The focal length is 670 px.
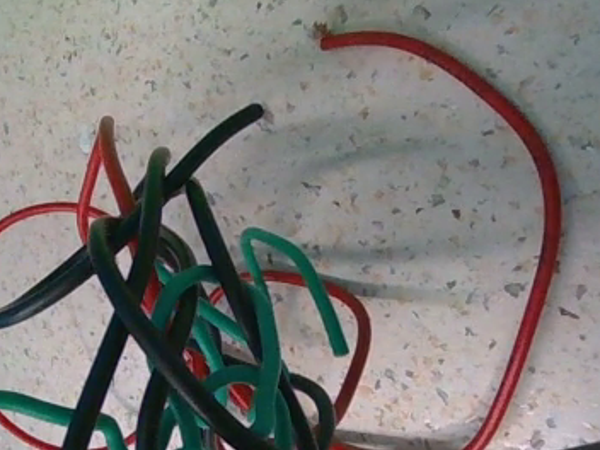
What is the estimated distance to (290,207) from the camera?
0.19 meters

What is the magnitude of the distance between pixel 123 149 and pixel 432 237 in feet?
0.40

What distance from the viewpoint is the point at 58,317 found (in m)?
0.28

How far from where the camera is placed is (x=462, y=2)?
0.502ft

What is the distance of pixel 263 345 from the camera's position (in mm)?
107

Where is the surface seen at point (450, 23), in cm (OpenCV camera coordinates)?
(3.2, -4.4, 15.5)

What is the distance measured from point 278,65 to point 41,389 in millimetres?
200

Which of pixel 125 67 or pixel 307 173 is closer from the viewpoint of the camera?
pixel 307 173

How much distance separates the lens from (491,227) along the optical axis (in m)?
0.15

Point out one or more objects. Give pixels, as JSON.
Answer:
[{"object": "green cable", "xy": [266, 380]}]

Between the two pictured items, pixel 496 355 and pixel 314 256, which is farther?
pixel 314 256

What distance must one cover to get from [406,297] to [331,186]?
3.5 cm

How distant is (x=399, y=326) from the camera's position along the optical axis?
0.17 m

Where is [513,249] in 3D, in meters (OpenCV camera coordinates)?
(0.046, 0.006, 0.150)

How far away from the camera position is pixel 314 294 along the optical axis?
18.2 centimetres

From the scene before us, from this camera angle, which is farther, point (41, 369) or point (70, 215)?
point (41, 369)

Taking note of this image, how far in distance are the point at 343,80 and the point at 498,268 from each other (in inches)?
2.38

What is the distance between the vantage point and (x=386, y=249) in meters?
0.17
